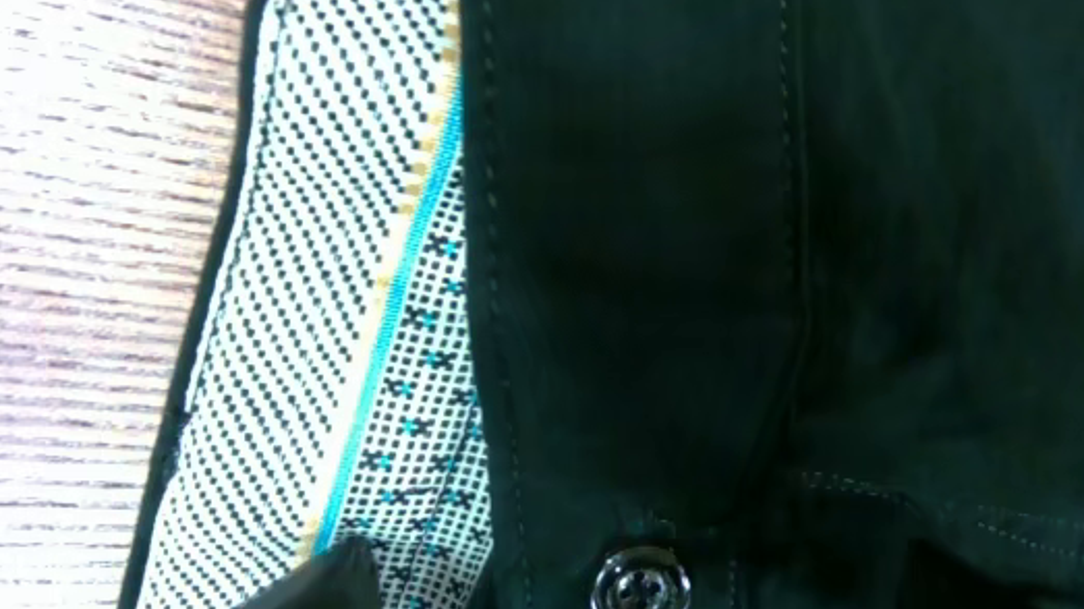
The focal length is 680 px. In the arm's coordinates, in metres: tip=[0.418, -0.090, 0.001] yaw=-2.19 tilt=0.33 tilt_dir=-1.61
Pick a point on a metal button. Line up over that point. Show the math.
Metal button: pixel (639, 593)
Going straight down, the gripper lands at: (616, 525)
Error right in the image ≈ 0.003 m
Error up in the image ≈ -0.013 m
Image right, in the arm's axes = (cos(yaw), sin(yaw)) = (cos(-2.19), sin(-2.19)) = (-0.580, -0.814)
Image up, in the arm's axes = (-sin(yaw), cos(yaw)) = (0.814, -0.580)
Move = error right * image right + error up * image up = 0.003 * (-0.580, -0.814) + (-0.013) * (0.814, -0.580) = (-0.012, 0.005) m
Target = tip + move = (0.418, -0.090) + (-0.012, 0.005) = (0.406, -0.085) m
Distance to move = sqrt((-0.012)^2 + 0.005^2) = 0.013 m
Lined up before the move (within 0.02 m)? 0.013 < 0.02, so yes
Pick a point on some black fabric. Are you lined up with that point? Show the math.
Black fabric: pixel (888, 195)
Going straight down, the gripper lands at: (616, 525)
Error right in the image ≈ 0.048 m
Error up in the image ≈ 0.049 m
Image right, in the arm's axes = (cos(yaw), sin(yaw)) = (cos(-2.19), sin(-2.19)) = (-0.580, -0.814)
Image up, in the arm's axes = (-sin(yaw), cos(yaw)) = (0.814, -0.580)
Move = error right * image right + error up * image up = 0.048 * (-0.580, -0.814) + 0.049 * (0.814, -0.580) = (0.012, -0.067) m
Target = tip + move = (0.418, -0.090) + (0.012, -0.067) = (0.430, -0.157) m
Distance to move = sqrt(0.012^2 + (-0.067)^2) = 0.068 m
Lined up (within 0.02 m)? 0.068 >= 0.02, so no
